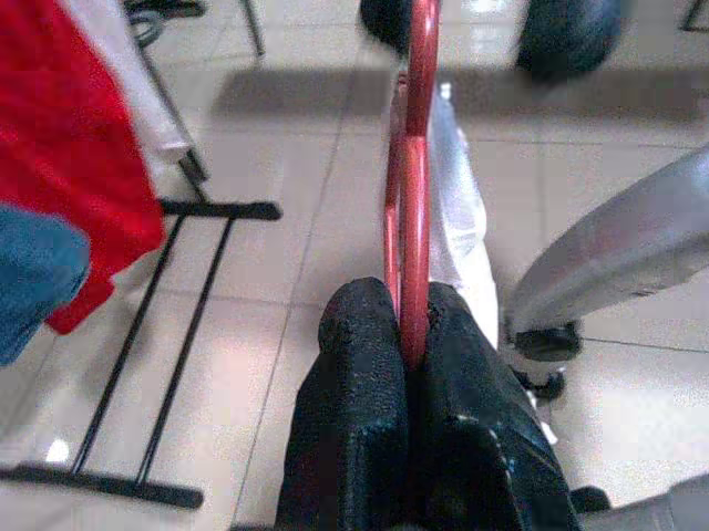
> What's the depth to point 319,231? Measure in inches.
Around 42.1 inches.
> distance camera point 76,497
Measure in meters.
Maybe 0.834 meters.
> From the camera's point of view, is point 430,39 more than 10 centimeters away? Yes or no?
No.
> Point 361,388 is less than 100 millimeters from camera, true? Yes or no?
Yes.
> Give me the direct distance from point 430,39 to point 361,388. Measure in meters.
My estimate is 0.051 meters.
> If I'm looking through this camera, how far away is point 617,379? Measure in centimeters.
I'd say 82.2 centimeters.
